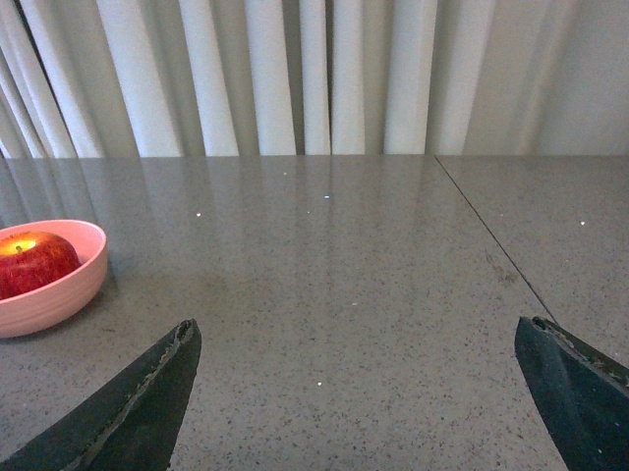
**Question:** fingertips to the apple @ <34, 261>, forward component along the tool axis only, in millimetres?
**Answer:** 175 millimeters

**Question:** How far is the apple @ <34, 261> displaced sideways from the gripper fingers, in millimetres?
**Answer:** 226 millimeters left

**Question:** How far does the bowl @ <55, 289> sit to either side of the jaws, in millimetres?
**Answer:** 196 millimeters left

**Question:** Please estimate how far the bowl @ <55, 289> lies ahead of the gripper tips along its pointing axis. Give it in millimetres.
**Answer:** 148 millimeters

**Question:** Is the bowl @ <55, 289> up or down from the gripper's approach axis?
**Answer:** down

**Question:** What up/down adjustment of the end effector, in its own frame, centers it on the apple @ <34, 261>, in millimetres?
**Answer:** 95 millimeters down

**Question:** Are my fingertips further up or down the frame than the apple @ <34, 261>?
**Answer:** down

